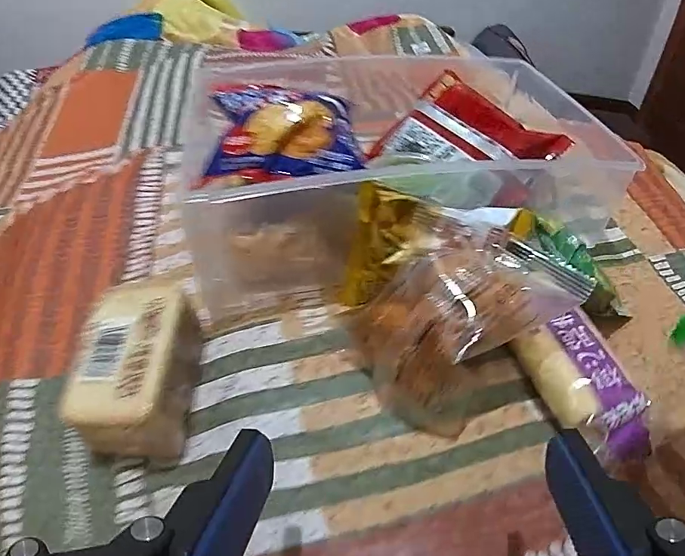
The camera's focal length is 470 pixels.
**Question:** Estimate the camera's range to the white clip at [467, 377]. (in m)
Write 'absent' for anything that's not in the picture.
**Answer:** absent

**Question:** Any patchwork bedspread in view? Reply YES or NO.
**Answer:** YES

